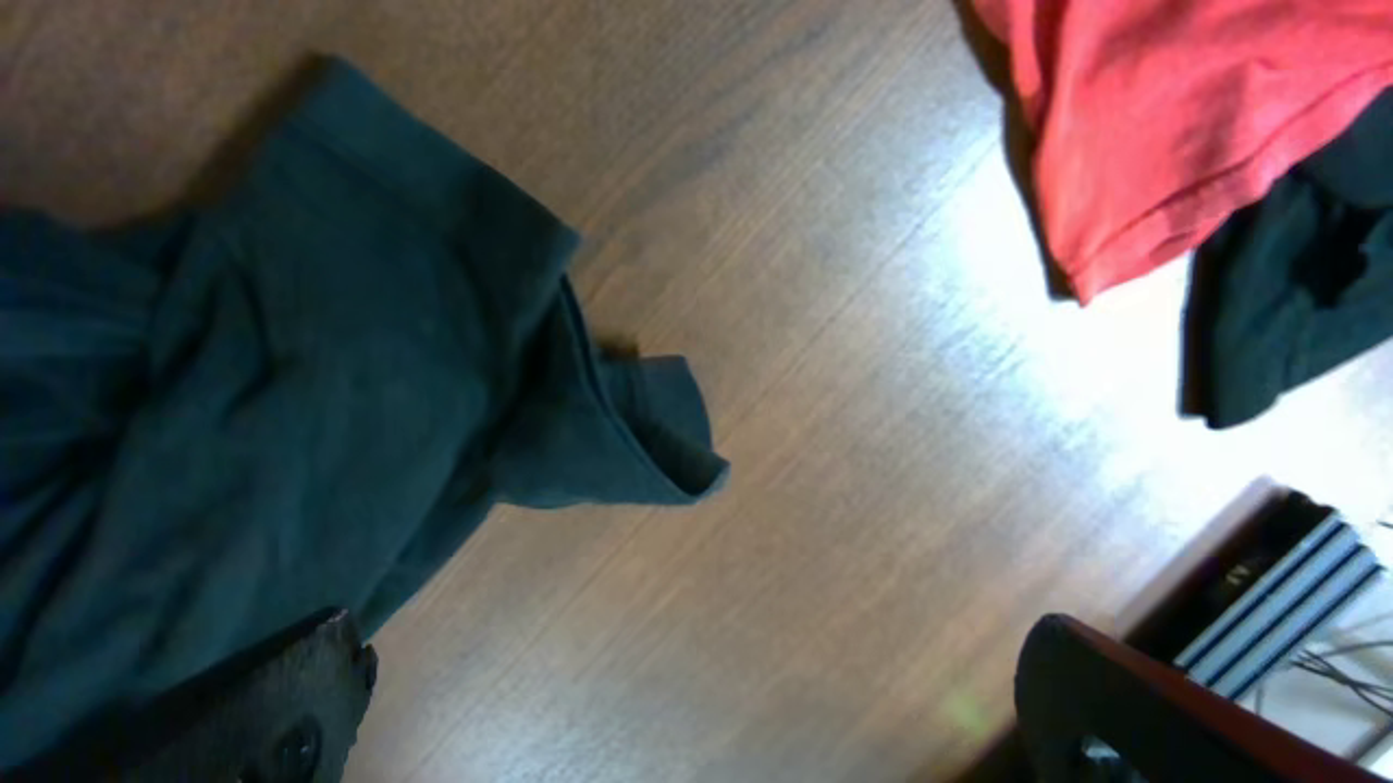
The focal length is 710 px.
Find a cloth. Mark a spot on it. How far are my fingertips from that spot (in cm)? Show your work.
Where the fingertips would meet: at (688, 648), depth ≈ 9.5 cm
Cloth: at (307, 377), depth ≈ 19.6 cm
Ahead = object depth - fingertip depth = 19.6 - 9.5 = 10.1 cm
Right of the fingertips ≈ -10.6 cm
Down from the fingertips ≈ -3.8 cm
Straight-line distance = √(ahead² + right² + down²) = √(10.1² + (-10.6)² + (-3.8)²) = 15.1 cm
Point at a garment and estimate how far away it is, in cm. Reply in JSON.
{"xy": [1293, 264], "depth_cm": 28.7}
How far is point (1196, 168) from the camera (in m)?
0.26
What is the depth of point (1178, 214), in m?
0.27
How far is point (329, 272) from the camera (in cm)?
19.8
